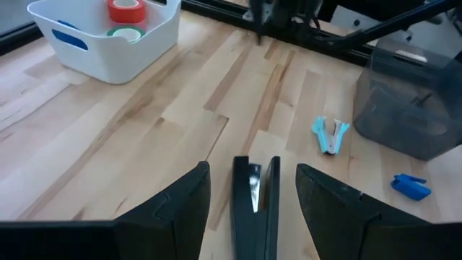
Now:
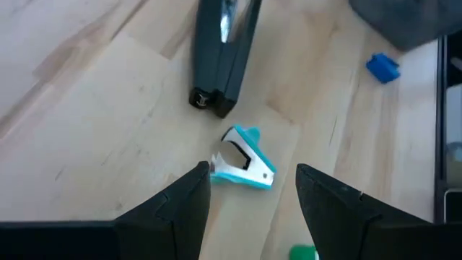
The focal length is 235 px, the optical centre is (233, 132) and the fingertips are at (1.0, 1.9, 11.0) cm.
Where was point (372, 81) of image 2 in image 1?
[405, 200]
